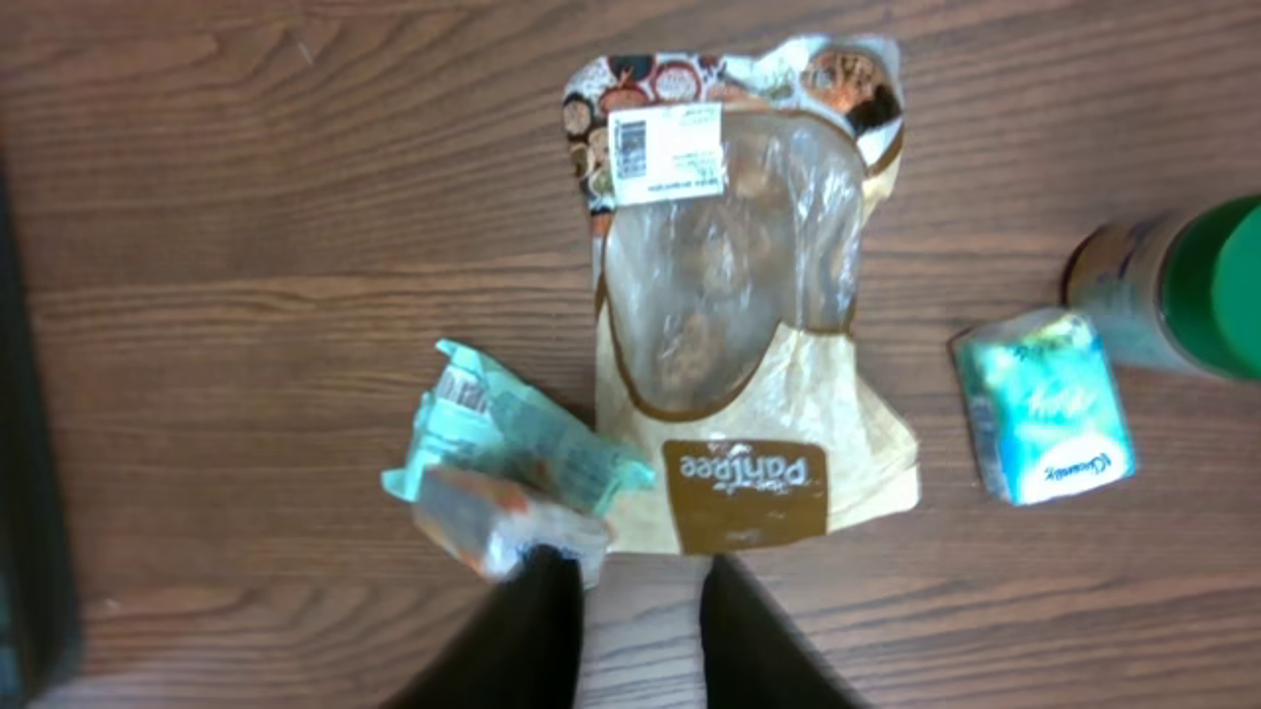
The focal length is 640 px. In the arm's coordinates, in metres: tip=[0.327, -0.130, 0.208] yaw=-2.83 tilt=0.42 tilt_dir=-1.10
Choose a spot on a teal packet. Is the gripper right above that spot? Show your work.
Teal packet: at (1053, 444)
Going straight down, the gripper lands at: (661, 414)
Gap right in the picture: about 0.165 m
Gap up in the picture: about -0.010 m
Picture right, in the arm's axes = (cos(yaw), sin(yaw)) = (cos(-2.83), sin(-2.83)) = (-0.952, -0.307)
Picture up, in the arm's axes = (-sin(yaw), cos(yaw)) = (0.307, -0.952)
Move = gap right * picture right + gap up * picture up = 0.165 * (-0.952, -0.307) + (-0.010) * (0.307, -0.952) = (-0.160, -0.041) m
Goal = tip + move = (0.327, -0.130) + (-0.160, -0.041) = (0.167, -0.171) m
Distance to move = sqrt((-0.160)^2 + (-0.041)^2) = 0.165 m
Lined up (within 0.02 m)? 0.165 >= 0.02, so no
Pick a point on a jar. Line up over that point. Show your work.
Jar: at (1163, 276)
Going straight down, the gripper lands at: (661, 414)
Gap right in the picture: about 0.181 m
Gap up in the picture: about 0.057 m
Picture right, in the arm's axes = (cos(yaw), sin(yaw)) = (cos(-2.83), sin(-2.83)) = (-0.952, -0.307)
Picture up, in the arm's axes = (-sin(yaw), cos(yaw)) = (0.307, -0.952)
Move = gap right * picture right + gap up * picture up = 0.181 * (-0.952, -0.307) + 0.057 * (0.307, -0.952) = (-0.155, -0.110) m
Goal = tip + move = (0.327, -0.130) + (-0.155, -0.110) = (0.172, -0.240) m
Distance to move = sqrt((-0.155)^2 + (-0.110)^2) = 0.190 m
Already lined up (within 0.02 m)? 0.190 >= 0.02, so no
